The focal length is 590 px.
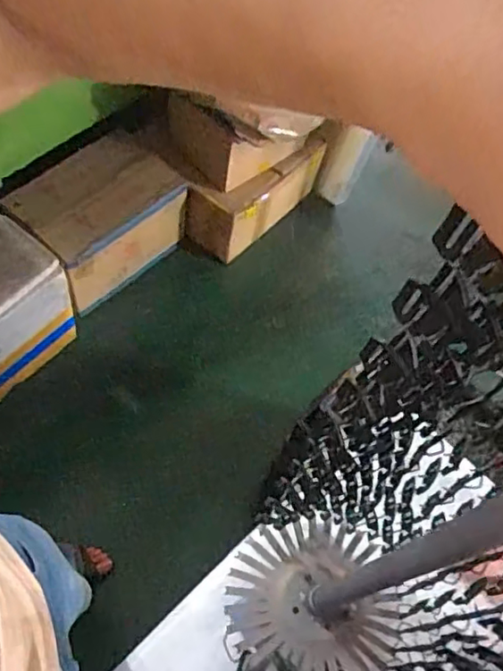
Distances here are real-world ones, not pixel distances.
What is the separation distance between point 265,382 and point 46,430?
0.573m

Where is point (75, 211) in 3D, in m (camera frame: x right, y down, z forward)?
(-0.452, -0.314, 1.523)

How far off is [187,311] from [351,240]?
73.0 centimetres

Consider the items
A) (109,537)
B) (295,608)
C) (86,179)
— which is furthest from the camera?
(86,179)

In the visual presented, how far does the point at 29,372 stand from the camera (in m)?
1.442

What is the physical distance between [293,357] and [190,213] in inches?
18.95

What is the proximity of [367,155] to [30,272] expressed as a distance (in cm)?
109.4

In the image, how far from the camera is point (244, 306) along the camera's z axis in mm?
1685

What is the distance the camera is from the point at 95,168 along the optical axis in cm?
154.7

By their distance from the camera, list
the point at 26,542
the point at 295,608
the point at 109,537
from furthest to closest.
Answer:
1. the point at 109,537
2. the point at 295,608
3. the point at 26,542

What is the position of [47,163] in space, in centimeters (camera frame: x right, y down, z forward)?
(-50.2, -41.7, 147.0)

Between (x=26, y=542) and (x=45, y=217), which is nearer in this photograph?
(x=26, y=542)

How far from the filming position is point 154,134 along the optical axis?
1576mm

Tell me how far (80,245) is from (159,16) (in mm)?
1329

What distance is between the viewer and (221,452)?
1.449 metres

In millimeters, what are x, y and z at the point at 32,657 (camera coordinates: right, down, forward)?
(-156, 230, 390)

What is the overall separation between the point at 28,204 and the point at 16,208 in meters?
0.031

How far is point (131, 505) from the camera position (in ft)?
4.619

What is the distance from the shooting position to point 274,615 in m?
0.646

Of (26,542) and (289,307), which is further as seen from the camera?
(289,307)

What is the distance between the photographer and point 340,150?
6.045 feet

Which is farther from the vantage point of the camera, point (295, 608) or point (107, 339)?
point (107, 339)

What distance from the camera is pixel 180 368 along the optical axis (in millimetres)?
1607
